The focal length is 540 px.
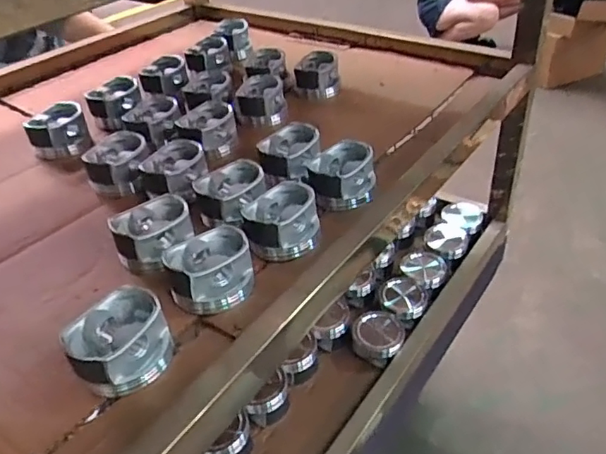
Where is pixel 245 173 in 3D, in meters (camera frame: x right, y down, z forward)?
(-0.065, -0.061, 0.622)

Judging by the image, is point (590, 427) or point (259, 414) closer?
point (259, 414)

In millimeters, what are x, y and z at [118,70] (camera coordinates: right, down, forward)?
(-339, -290, 1025)

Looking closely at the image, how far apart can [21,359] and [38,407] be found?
5.9 centimetres

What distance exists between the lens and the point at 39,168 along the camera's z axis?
71.7 centimetres

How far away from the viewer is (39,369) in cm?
46.2

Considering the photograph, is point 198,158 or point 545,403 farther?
point 545,403

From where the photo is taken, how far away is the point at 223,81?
794mm

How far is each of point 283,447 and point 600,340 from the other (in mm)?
1036

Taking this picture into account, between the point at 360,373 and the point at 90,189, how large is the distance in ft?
1.492

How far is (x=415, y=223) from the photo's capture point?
1019mm

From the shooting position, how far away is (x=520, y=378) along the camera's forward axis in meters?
1.348

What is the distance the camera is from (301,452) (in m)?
0.718

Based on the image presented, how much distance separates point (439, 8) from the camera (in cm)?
257.1

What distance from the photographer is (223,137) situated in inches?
28.62

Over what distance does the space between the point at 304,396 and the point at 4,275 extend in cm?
40.4

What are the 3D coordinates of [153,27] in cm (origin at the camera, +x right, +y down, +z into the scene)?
(-30.2, -40.6, 112.2)

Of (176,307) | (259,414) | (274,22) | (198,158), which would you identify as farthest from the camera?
(274,22)

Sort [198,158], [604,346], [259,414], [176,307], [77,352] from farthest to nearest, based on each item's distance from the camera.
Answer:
[604,346], [259,414], [198,158], [176,307], [77,352]

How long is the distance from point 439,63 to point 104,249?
1.978 feet

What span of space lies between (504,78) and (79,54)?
75.9 centimetres

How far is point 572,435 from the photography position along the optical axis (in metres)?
1.235
